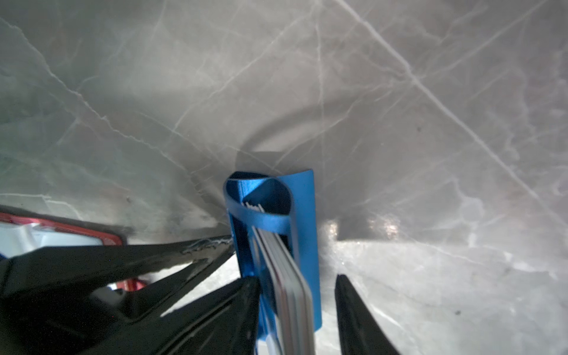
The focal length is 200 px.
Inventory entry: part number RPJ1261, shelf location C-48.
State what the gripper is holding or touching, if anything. The gripper's dark fingers are around a blue item with thin white layers inside, and seem to be holding it.
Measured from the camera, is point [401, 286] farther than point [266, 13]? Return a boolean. True
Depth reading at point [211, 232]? Roughly 13.2 centimeters
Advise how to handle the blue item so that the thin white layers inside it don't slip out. Grip it gently by its sides and keep it level so the layers stay in place.
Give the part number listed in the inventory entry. The part number is RPJ1261.
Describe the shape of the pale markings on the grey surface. Thin, irregular branching lines
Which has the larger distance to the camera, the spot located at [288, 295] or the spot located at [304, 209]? The spot located at [304, 209]
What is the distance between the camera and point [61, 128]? Roughly 12.9 centimeters
